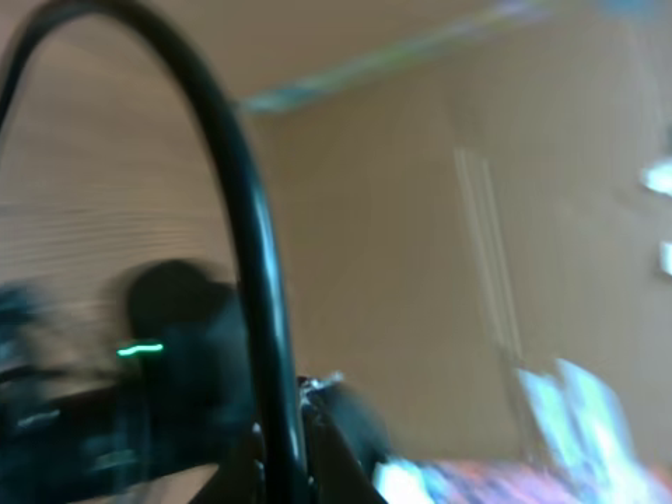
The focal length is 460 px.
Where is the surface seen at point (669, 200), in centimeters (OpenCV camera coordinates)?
(54.4, -8.4, 78.8)

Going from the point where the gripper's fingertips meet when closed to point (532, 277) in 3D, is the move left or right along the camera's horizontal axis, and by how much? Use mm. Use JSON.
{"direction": "right", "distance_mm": 366}

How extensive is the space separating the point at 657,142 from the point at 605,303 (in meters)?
0.279

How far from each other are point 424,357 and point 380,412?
159 mm

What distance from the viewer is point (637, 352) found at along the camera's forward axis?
0.809m

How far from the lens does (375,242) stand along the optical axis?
0.964 m

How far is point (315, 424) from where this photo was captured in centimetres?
7.5

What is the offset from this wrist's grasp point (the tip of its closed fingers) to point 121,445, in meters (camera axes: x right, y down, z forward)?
(-0.099, 0.064, 0.125)

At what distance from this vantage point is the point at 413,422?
3.126 feet

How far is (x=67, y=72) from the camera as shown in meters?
0.607

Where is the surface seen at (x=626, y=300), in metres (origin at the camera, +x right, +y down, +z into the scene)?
(0.491, 0.082, 0.812)

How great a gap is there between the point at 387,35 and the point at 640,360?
725 mm

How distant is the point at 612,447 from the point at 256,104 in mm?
975

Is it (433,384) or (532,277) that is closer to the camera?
(532,277)

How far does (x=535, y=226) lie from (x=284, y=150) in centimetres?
53.9

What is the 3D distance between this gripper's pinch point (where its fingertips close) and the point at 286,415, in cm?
2.9

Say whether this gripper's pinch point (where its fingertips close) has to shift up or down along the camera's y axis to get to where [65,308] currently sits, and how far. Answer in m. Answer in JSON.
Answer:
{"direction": "down", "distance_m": 0.037}

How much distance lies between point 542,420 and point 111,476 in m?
0.836

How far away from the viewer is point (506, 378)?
2.904ft

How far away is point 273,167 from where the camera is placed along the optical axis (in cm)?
104.1

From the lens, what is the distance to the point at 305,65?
90.2 centimetres

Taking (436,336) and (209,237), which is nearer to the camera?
(209,237)

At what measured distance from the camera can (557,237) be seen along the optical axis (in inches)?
33.28

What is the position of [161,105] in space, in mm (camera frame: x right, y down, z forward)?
(-308, -259, 779)

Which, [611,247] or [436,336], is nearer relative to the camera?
[611,247]
